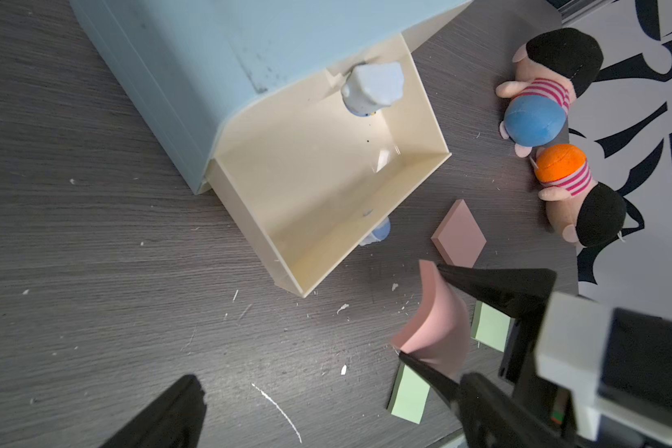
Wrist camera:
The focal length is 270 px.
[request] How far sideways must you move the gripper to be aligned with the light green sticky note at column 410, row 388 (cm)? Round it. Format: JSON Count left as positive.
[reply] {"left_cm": -10}
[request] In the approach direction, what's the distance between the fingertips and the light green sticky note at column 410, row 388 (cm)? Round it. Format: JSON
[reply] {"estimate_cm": 15}
